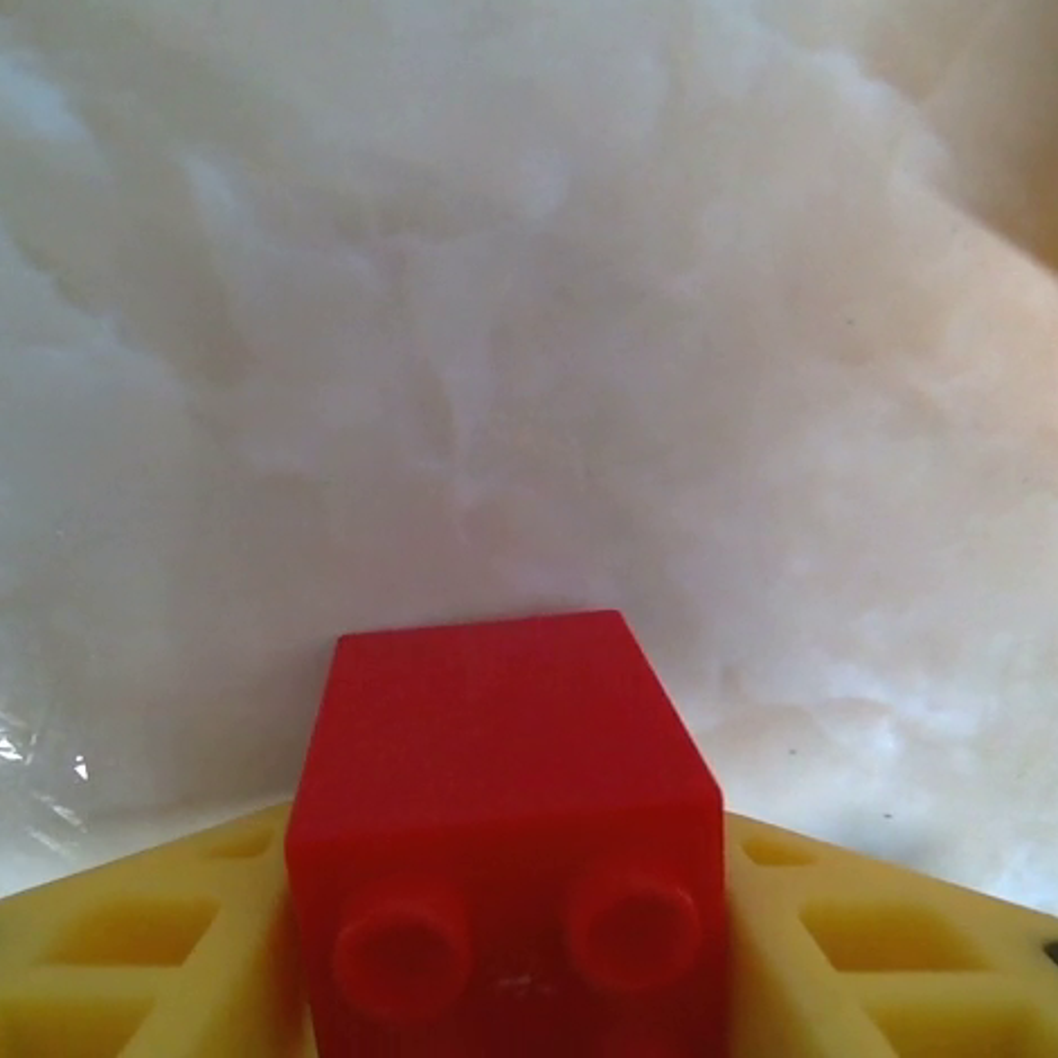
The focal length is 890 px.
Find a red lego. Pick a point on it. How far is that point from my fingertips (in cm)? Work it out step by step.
Where the fingertips would meet: at (510, 848), depth ≈ 9.4 cm
Red lego: at (505, 831), depth ≈ 6.6 cm
Forward = object depth − fingertip depth = 6.6 − 9.4 = -2.8 cm
Right of the fingertips ≈ -0.1 cm
Down from the fingertips ≈ -1.1 cm
Distance = √(forward² + right² + down²) = √((-2.8)² + (-0.1)² + (-1.1)²) = 3.0 cm
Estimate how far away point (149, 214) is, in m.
0.083
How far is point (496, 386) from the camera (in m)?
0.095
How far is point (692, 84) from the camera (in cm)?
9.2
